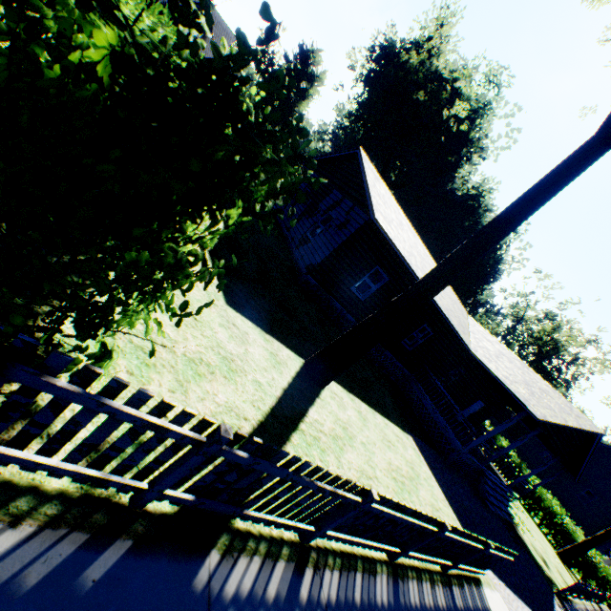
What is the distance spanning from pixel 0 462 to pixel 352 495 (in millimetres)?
3559

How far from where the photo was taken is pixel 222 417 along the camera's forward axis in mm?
4680

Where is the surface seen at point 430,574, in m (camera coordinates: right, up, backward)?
(2.54, -5.47, -6.22)

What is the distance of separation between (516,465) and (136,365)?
124ft

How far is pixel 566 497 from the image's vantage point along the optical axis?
3531cm

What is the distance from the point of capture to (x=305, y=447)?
19.5 feet

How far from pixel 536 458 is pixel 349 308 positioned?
41.4 m

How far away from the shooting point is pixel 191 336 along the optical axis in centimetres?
544

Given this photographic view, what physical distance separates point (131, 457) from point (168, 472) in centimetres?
35

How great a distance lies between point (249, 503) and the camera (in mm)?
3471

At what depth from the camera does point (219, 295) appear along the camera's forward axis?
7438 millimetres

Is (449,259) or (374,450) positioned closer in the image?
(449,259)

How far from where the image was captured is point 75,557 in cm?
229

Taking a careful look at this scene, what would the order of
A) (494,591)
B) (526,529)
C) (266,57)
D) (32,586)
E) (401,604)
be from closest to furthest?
(32,586)
(401,604)
(494,591)
(526,529)
(266,57)

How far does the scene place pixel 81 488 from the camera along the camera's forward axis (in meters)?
2.68

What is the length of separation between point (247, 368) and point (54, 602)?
424 centimetres

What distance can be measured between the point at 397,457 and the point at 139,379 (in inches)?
341

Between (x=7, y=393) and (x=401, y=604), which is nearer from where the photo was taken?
(x=7, y=393)

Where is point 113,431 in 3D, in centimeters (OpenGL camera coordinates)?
(-150, -98, -238)

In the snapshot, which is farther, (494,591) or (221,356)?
(494,591)

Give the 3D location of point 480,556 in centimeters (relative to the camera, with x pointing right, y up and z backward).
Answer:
(416, -594, -725)

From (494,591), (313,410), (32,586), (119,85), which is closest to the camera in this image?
(119,85)

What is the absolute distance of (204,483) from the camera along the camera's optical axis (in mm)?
3053
